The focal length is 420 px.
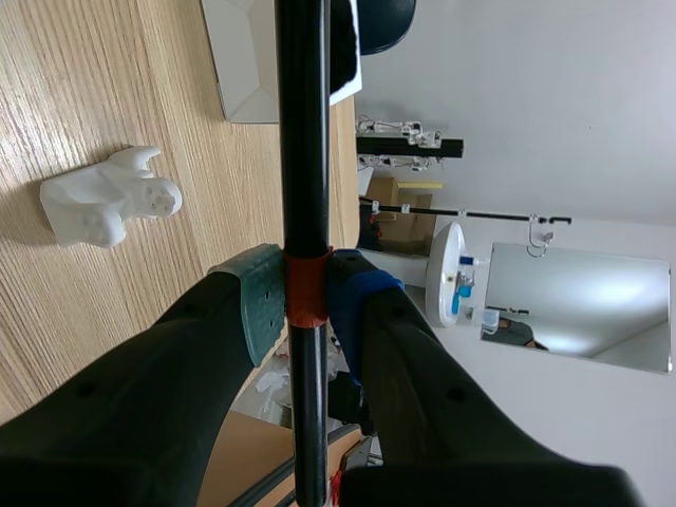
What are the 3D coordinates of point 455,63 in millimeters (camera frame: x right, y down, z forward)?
(431, -724, 1588)

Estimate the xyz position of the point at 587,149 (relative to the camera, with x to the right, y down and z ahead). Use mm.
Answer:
(1091, -455, 1834)

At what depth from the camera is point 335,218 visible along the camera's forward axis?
2.095 ft

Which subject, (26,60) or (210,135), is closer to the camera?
(26,60)

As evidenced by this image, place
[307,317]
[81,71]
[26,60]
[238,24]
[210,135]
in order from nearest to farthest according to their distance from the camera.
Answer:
[307,317] < [26,60] < [81,71] < [238,24] < [210,135]

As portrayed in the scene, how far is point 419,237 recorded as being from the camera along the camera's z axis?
2510 millimetres

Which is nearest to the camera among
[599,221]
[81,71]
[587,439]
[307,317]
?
[307,317]

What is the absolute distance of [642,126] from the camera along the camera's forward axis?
1.636m

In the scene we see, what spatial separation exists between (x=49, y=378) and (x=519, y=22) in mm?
1594

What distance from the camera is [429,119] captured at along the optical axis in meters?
1.920

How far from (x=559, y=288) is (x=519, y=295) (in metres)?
0.217

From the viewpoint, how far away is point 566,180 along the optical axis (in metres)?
2.077

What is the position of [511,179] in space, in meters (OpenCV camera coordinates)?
(0.891, -0.383, 2.193)

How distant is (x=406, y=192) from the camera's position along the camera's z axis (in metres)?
2.555

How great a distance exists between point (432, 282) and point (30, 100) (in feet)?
6.946

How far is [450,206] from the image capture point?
262.6 centimetres

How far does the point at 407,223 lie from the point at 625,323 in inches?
51.10

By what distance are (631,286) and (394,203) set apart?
136.5 centimetres

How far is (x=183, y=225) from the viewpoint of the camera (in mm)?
344

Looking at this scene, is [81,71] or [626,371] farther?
[626,371]

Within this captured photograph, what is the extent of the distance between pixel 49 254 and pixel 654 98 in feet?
6.276

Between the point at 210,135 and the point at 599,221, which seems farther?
the point at 599,221

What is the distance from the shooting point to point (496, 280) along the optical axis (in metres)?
2.422
